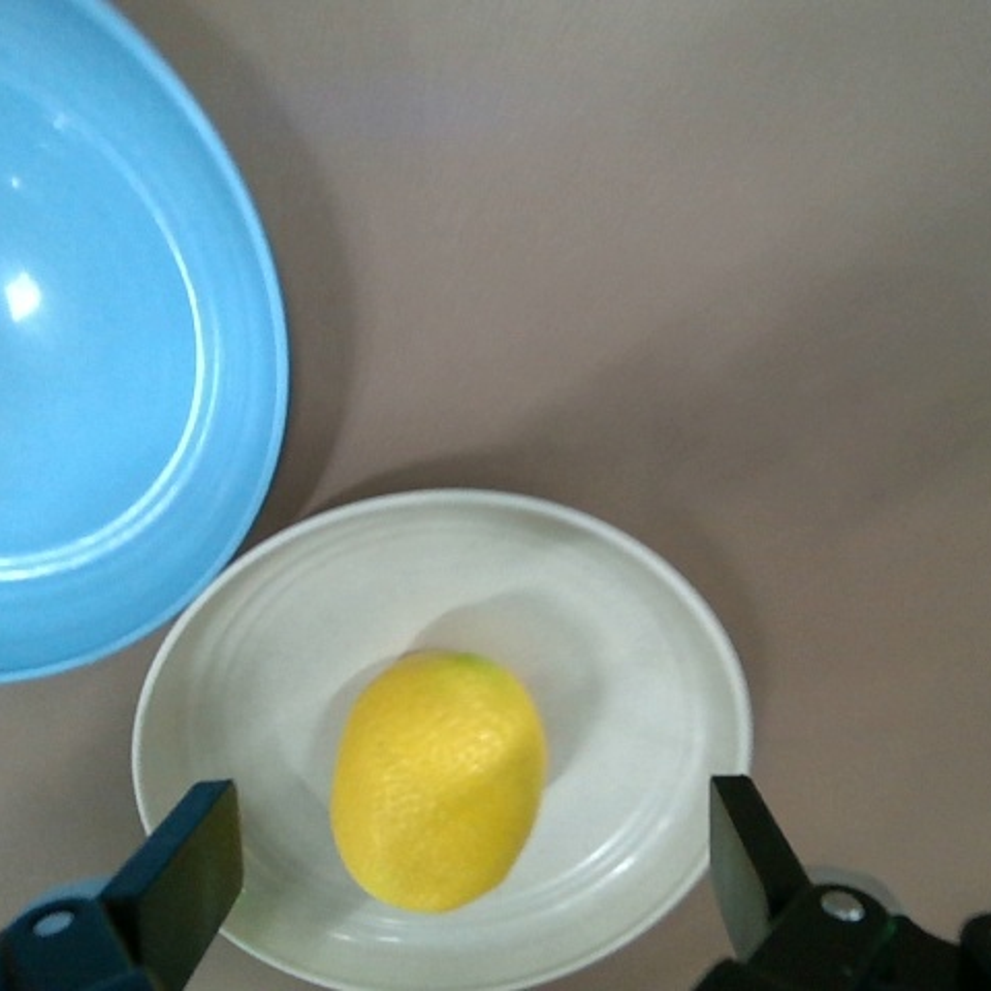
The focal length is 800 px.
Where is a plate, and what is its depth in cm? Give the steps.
Pixel: (690, 684)
Edges: (133, 740), (750, 740)
Apparent size = 750 - 133 = 617 px
Real size ~ 19.3 cm
Depth = focal length * real size / apparent size = 800 * 19.3 / 617 = 25.0 cm
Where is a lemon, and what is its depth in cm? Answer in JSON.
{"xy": [438, 781], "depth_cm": 21.3}
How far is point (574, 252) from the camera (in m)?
0.231
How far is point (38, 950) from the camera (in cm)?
9.8
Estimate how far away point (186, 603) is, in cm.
22.4
